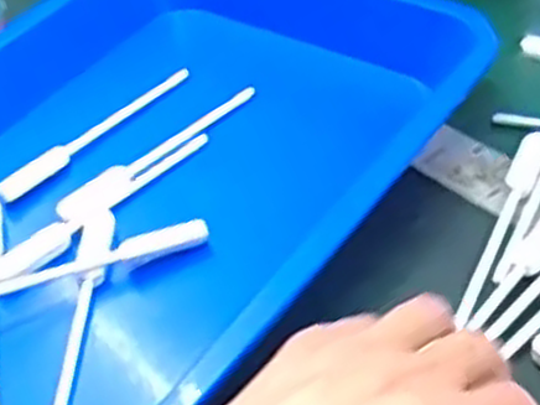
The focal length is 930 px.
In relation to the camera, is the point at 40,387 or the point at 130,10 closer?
the point at 40,387

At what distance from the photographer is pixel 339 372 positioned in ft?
1.013

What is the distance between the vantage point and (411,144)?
46.8 centimetres

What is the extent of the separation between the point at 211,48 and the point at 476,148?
187 millimetres

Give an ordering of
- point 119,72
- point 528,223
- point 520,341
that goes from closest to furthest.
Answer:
point 520,341 → point 528,223 → point 119,72

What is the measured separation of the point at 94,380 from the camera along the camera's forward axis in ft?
1.405

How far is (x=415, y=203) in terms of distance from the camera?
0.486 m

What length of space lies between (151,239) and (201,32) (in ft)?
0.634

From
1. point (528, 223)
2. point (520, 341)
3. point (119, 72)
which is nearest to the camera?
point (520, 341)

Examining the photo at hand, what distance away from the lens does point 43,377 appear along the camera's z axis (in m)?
0.455

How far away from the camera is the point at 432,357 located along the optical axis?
323mm

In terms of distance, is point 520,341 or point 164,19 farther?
point 164,19

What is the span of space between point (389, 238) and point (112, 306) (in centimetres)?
14.2

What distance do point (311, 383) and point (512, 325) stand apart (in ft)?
0.504

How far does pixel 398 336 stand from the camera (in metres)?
0.327

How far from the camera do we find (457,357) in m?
0.330

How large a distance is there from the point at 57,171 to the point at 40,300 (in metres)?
0.086

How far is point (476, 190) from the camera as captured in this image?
1.638 ft

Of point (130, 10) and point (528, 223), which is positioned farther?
point (130, 10)

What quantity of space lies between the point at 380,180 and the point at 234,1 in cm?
21.9

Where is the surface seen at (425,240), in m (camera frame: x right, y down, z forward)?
(0.078, 0.019, 0.474)

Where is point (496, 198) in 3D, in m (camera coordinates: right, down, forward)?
(0.118, -0.002, 0.489)

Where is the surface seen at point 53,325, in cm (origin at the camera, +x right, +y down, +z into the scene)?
(-10.9, 6.2, 47.0)
